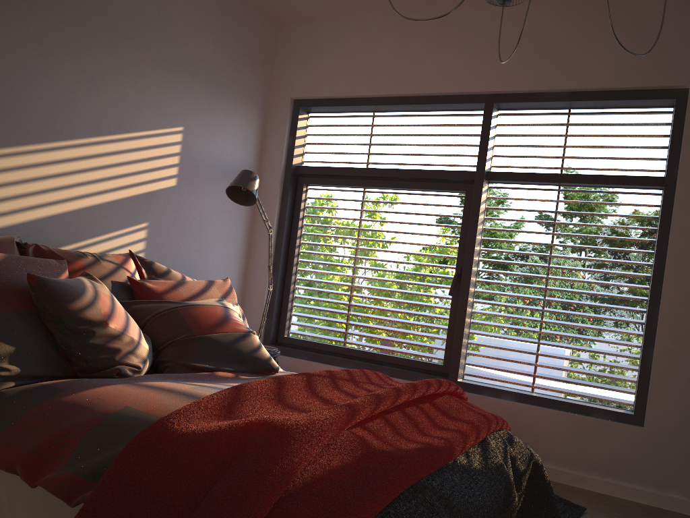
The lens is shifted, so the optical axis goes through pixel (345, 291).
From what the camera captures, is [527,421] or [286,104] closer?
[527,421]

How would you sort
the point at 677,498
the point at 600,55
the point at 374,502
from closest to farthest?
the point at 374,502 → the point at 677,498 → the point at 600,55

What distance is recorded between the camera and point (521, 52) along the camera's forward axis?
3.76 meters

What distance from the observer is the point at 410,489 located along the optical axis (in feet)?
5.47

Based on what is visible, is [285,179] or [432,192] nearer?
[432,192]

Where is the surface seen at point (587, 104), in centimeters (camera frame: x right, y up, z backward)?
(150, 115, -369)

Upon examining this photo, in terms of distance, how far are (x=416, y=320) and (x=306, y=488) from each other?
9.09ft

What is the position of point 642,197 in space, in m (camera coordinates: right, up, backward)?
(1.78, 0.57, -3.57)

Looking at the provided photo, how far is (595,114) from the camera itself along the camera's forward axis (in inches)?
146

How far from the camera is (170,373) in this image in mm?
2558

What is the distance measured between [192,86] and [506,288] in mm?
2416

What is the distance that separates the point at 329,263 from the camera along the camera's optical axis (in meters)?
4.49

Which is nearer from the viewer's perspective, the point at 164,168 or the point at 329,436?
the point at 329,436

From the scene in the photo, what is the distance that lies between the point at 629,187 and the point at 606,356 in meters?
1.03

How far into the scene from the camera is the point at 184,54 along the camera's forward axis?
147 inches

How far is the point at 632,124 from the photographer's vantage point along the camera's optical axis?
3617mm

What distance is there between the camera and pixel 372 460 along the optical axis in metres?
1.66

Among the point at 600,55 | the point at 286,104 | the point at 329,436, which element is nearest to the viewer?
the point at 329,436

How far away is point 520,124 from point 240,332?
2.35 metres

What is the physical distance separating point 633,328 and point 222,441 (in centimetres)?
284

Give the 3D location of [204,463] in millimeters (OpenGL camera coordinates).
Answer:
(-367, -449, -1560)

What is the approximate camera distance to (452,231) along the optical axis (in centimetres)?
408

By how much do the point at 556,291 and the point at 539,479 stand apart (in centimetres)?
141
